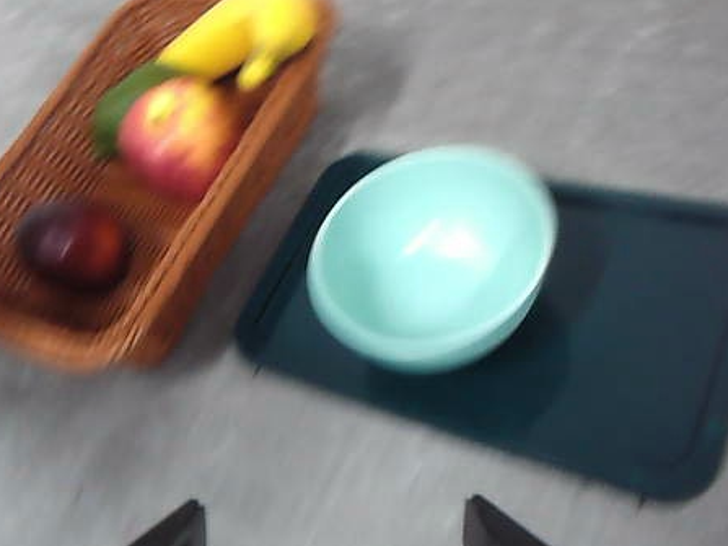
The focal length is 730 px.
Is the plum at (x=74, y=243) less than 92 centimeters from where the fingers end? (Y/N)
Y
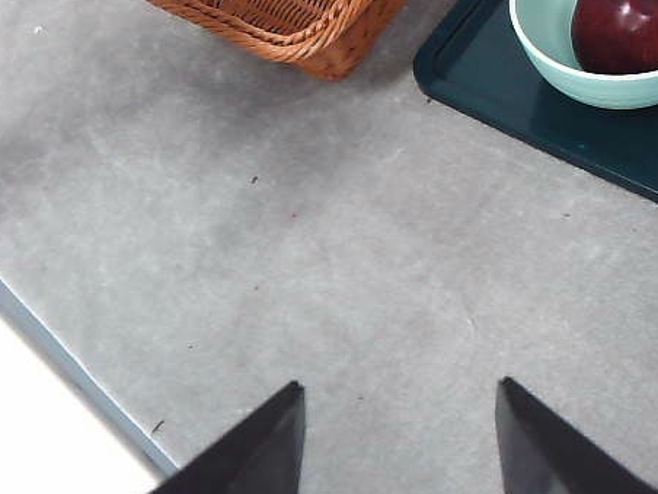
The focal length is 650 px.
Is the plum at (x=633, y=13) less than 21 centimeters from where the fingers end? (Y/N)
N
